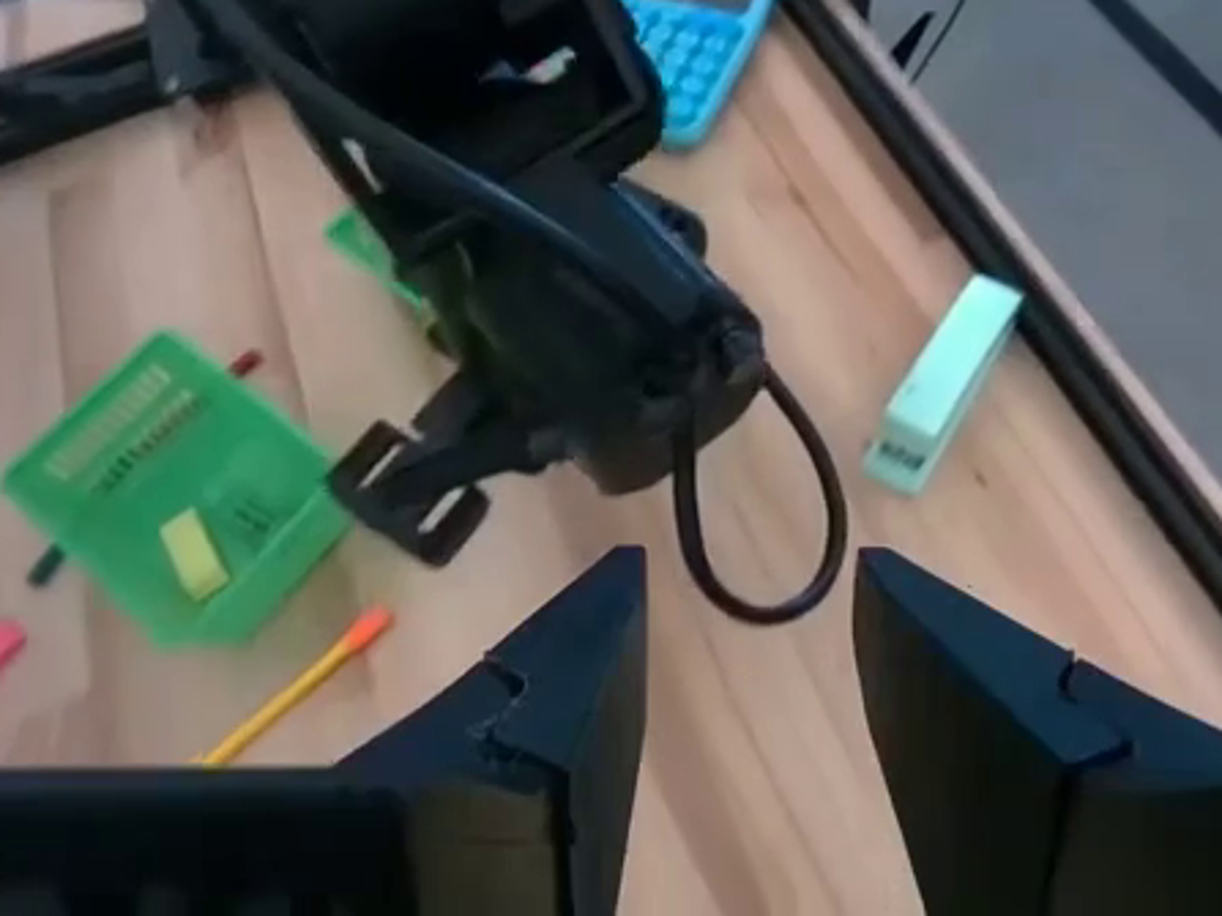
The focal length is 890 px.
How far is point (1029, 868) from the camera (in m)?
0.07
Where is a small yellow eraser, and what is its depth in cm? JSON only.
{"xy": [189, 556], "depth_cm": 46.9}
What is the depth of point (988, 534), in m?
0.44
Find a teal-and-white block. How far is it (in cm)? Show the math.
Position in the image: (944, 384)
Endpoints: (883, 482), (1002, 282)
Size in the image = sqrt((1002 - 883)^2 + (482 - 282)^2) = 233 px
Physical size ≈ 12.3 cm
Distance = focal length * physical size / size in the image = 890 * 12.3 / 233 = 47.0 cm
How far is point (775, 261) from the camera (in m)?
0.53
